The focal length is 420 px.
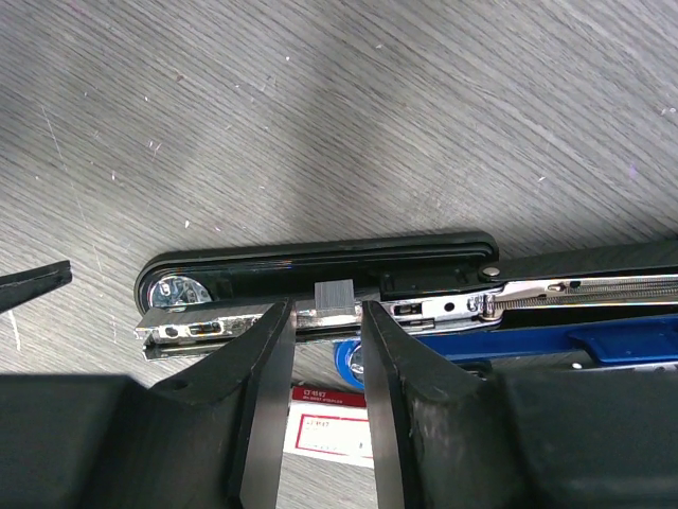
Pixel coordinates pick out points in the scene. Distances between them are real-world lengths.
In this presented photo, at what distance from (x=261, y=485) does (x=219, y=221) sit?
0.389 feet

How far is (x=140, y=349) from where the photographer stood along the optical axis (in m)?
0.21

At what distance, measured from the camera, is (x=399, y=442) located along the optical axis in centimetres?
6.1

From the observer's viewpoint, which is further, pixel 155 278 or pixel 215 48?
pixel 155 278

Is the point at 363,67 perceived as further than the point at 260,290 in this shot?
No

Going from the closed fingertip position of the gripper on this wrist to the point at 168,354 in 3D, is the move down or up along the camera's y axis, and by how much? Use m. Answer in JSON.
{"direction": "down", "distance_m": 0.020}

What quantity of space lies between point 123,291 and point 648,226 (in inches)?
9.02

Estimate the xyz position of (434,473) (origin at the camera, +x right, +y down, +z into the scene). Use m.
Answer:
(0.013, 0.028, 0.054)

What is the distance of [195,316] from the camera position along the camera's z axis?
161mm

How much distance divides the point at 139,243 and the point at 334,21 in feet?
0.39

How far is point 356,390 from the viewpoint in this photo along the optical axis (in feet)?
0.69

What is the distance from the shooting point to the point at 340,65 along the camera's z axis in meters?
0.15

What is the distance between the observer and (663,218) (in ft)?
0.55

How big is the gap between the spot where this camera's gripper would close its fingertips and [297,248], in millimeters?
38

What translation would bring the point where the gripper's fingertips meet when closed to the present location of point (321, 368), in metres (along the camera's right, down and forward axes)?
(-0.004, 0.036, 0.055)

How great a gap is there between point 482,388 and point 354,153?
13.5 centimetres

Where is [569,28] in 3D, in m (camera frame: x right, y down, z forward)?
(0.081, -0.079, 0.141)

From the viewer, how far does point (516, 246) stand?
17.4 cm

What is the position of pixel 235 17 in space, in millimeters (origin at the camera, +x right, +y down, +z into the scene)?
(-34, -85, 145)

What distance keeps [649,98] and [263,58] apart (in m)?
0.14

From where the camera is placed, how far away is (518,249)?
0.575ft

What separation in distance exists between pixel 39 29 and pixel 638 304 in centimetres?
24.5

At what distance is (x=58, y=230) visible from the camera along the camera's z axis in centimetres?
18.1

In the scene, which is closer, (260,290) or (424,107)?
(424,107)

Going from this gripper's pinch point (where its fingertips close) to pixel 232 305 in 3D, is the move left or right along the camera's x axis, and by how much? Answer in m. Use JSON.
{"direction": "left", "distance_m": 0.038}
